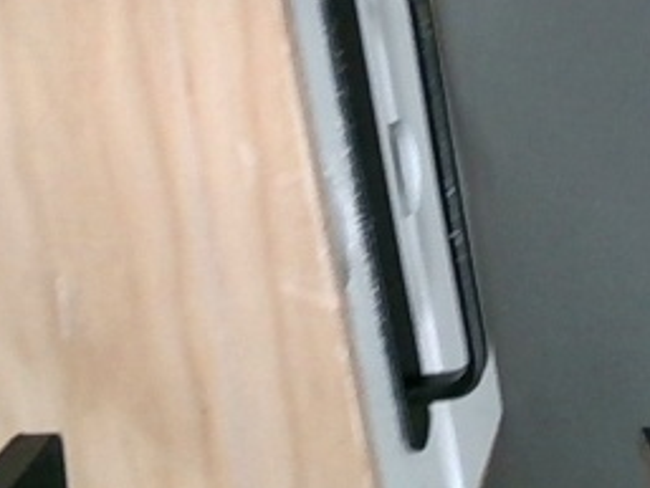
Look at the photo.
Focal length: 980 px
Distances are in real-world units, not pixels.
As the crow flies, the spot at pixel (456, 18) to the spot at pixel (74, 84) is 0.228 meters.
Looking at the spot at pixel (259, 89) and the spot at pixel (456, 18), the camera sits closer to the spot at pixel (259, 89).
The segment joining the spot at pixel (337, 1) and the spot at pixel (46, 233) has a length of 0.126 meters.
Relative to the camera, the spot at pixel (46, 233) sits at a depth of 0.344 meters.
